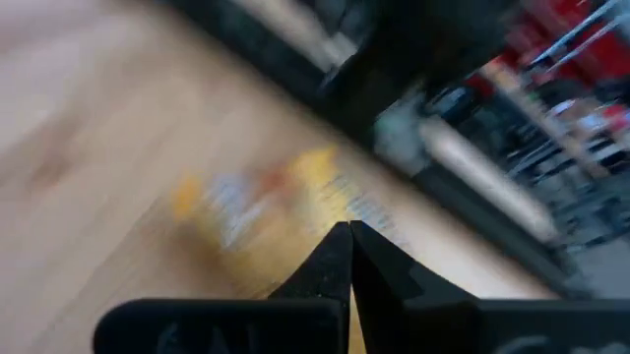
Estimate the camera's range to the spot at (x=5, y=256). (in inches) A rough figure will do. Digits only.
4
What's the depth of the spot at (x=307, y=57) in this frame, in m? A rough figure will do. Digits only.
0.29
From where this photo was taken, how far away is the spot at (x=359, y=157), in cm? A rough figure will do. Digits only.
28
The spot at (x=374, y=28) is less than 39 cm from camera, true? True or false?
True.
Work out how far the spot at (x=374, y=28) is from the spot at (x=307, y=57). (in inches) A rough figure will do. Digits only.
3
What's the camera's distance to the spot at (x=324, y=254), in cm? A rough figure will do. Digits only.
8
